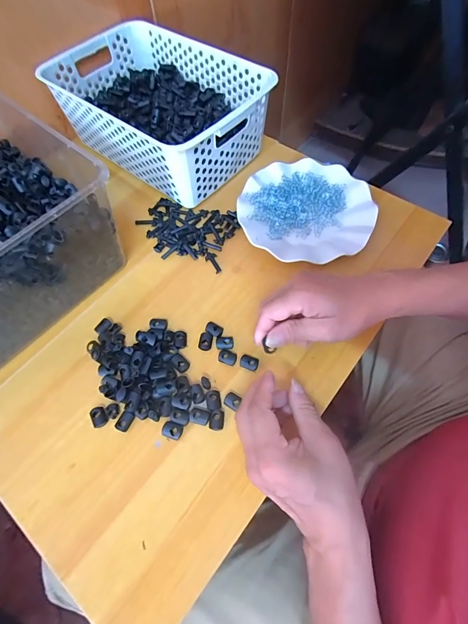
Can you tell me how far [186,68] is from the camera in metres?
0.528

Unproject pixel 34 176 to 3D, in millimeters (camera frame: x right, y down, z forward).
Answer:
(-252, -171, 412)

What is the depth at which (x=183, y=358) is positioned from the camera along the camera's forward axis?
37.4 cm

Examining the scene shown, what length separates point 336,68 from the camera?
1279mm

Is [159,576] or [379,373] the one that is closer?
[159,576]

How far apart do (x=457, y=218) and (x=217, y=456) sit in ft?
4.189

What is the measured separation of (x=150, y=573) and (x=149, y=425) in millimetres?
125

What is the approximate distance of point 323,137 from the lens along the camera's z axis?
1.304 meters

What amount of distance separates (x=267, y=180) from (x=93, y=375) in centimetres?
35.7

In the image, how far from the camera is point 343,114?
4.414 feet

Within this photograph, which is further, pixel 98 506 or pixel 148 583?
pixel 98 506

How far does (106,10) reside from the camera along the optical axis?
20.51 inches

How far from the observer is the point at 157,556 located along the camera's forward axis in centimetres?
29.5

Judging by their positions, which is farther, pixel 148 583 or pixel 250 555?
pixel 250 555

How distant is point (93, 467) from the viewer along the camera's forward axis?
331 mm

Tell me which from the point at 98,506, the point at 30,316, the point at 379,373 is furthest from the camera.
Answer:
the point at 379,373

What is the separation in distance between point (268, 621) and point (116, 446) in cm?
21.7

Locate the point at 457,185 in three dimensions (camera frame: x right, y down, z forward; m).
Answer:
(0.794, -0.450, 1.159)

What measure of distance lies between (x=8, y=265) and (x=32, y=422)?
0.169 m

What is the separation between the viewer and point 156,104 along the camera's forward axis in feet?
1.714

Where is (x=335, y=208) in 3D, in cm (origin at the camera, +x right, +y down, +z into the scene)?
(14.4, -14.6, 46.3)

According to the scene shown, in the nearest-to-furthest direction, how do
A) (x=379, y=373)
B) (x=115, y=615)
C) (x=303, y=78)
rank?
1. (x=115, y=615)
2. (x=379, y=373)
3. (x=303, y=78)

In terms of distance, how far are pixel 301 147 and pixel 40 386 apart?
1327mm
